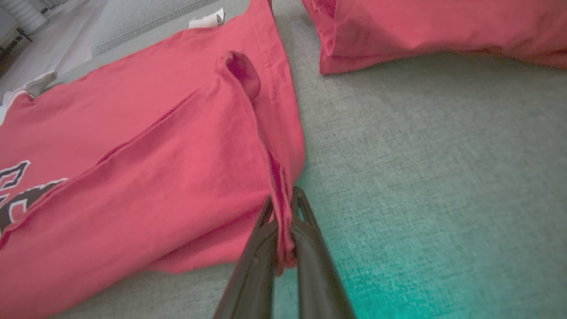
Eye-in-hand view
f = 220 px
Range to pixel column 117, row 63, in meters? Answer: I'd say 0.201 meters.
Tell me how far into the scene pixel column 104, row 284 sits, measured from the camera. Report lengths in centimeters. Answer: Its depth is about 10.8 centimeters.
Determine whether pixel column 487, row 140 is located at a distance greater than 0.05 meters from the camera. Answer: yes
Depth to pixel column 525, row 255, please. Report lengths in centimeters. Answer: 8.1 centimeters, roughly.
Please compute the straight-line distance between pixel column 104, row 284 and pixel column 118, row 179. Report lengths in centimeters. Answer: They're about 5.8 centimeters apart.
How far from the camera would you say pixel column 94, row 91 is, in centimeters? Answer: Somewhere near 18.9 centimeters.
